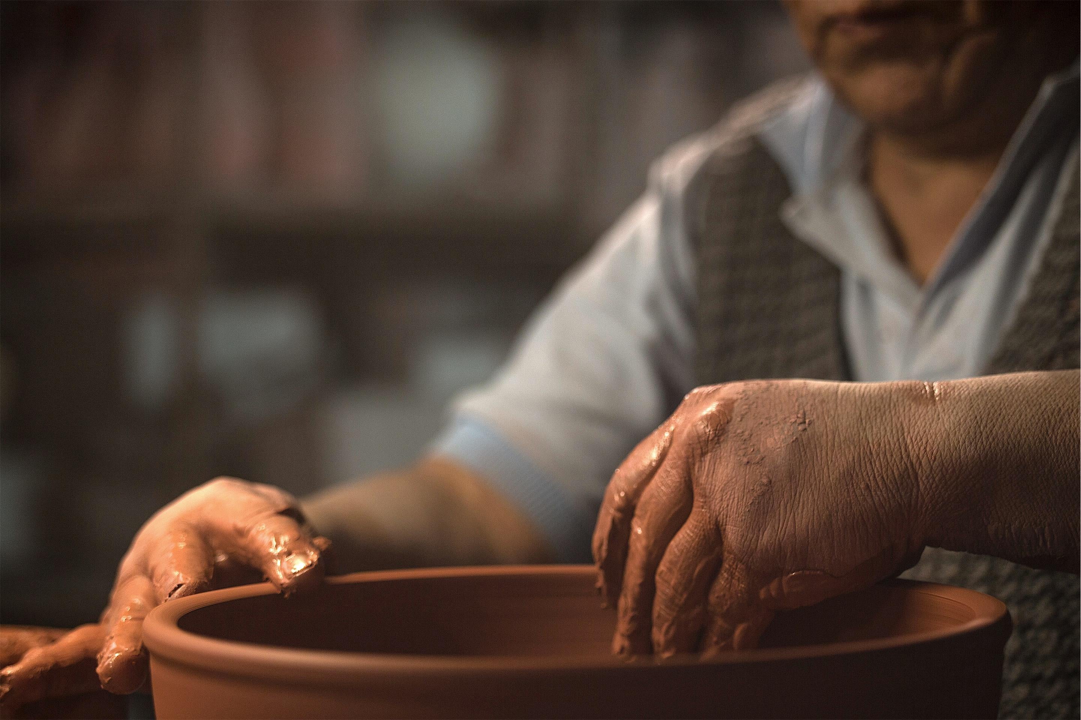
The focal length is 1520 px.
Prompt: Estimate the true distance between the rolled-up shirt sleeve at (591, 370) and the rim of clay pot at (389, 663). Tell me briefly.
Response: roughly 583 mm

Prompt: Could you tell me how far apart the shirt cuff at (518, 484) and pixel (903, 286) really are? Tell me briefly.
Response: Approximately 294 mm.

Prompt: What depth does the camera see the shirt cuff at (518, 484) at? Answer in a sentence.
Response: Its depth is about 1049 mm.

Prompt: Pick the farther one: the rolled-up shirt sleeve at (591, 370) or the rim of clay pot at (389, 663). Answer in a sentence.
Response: The rolled-up shirt sleeve is the farther one.

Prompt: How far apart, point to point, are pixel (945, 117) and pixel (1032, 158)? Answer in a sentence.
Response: That's roughly 68 mm.

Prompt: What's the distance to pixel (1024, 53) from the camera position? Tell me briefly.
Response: About 853 mm from the camera.

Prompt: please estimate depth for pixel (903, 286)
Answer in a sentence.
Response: That's 950 mm.

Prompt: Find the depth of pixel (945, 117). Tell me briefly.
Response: Looks like 870 mm.

